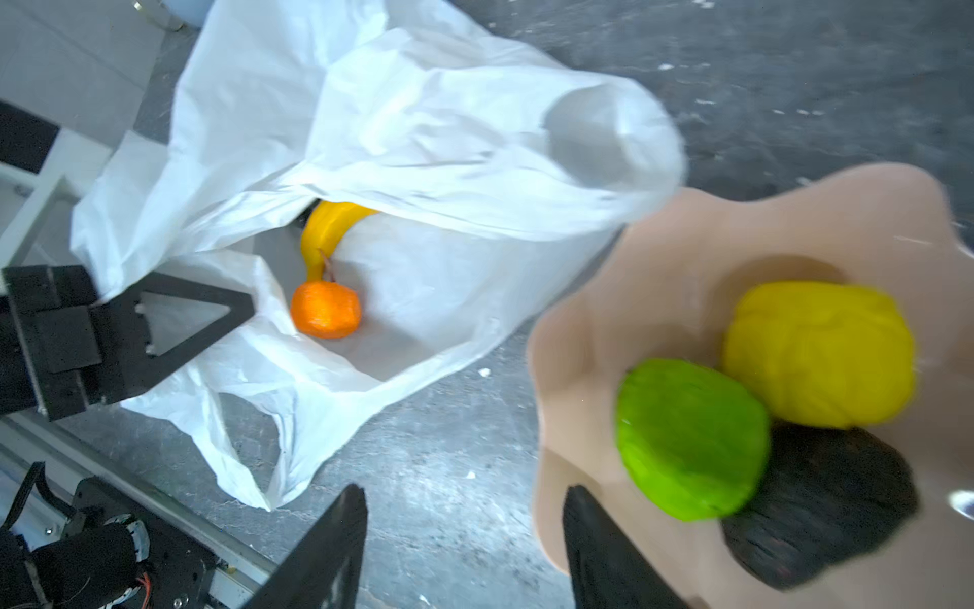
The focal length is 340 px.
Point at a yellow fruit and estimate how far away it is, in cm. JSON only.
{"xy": [819, 354], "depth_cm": 15.7}
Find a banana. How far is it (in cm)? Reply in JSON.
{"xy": [338, 222], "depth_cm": 30.1}
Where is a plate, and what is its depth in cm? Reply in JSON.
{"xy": [659, 263], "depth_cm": 20.2}
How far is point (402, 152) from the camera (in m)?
0.17
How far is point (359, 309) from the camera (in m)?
0.29
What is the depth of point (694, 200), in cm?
18.6
